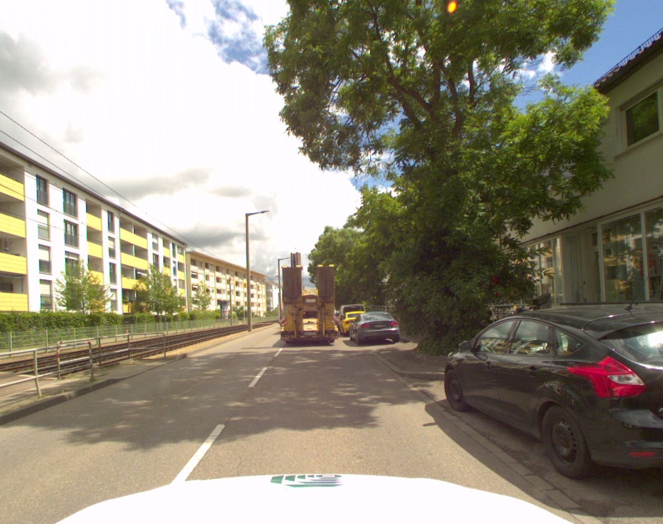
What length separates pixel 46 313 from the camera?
28.3 metres

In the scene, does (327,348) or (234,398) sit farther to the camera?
(327,348)

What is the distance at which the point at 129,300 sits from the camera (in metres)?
50.3

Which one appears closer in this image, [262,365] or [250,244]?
[262,365]

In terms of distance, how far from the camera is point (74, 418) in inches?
234

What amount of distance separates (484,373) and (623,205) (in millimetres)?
9562

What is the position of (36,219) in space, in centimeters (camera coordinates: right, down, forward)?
(-2334, -331, 3328)

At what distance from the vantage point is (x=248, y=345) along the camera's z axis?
63.5 ft

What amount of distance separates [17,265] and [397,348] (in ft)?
96.4

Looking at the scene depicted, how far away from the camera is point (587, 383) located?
368 cm

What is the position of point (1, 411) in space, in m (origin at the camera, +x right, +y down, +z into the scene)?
(-4.98, 2.21, 6.02)

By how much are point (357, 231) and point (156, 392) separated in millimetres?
34921

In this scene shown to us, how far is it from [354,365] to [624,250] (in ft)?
32.9

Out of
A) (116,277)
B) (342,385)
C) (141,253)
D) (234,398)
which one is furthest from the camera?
(141,253)

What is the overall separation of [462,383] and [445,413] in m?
0.49

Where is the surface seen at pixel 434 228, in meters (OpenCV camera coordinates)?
(2.67, -0.82, 12.05)

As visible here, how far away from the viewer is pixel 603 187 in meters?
13.2

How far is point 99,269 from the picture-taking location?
42757 mm

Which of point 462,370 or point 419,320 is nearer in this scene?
point 462,370

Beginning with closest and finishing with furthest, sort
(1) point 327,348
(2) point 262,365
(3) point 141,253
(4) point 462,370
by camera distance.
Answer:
(4) point 462,370 < (2) point 262,365 < (1) point 327,348 < (3) point 141,253

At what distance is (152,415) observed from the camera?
20.4 feet

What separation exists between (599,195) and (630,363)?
11535 millimetres

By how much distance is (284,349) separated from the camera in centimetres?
1740
